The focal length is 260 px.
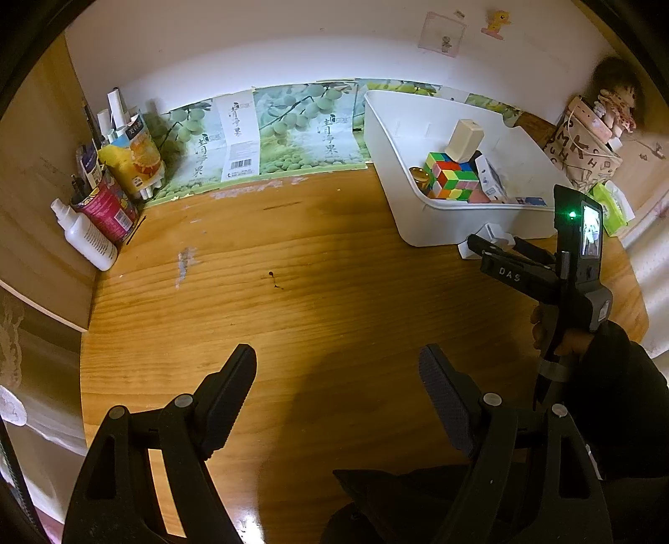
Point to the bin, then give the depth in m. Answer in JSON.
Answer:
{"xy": [459, 218], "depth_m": 0.229}

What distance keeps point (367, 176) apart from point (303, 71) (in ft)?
0.62

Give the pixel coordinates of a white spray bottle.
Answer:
(88, 239)

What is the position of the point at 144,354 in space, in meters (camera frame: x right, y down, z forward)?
(-0.210, 0.082, 0.218)

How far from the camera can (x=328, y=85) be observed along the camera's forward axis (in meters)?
0.30

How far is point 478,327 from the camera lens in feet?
0.82

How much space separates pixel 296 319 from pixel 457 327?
16.9 centimetres

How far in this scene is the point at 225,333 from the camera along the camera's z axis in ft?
0.78

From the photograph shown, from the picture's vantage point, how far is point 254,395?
0.21 metres

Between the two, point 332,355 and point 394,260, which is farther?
point 394,260

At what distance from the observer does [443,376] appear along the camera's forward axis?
0.287 feet

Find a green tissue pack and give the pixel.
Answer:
[614,204]

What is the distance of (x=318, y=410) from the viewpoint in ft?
0.69

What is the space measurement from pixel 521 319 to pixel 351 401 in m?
0.23

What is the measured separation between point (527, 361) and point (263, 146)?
18.99 inches

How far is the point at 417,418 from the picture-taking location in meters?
0.21

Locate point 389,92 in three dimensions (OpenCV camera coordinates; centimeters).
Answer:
(8.2, -28.3, 30.7)

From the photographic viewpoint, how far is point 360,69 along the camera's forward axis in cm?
28.5

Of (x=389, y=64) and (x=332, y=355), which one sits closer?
(x=332, y=355)

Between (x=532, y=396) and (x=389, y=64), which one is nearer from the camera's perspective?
(x=532, y=396)

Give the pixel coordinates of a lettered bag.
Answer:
(581, 155)
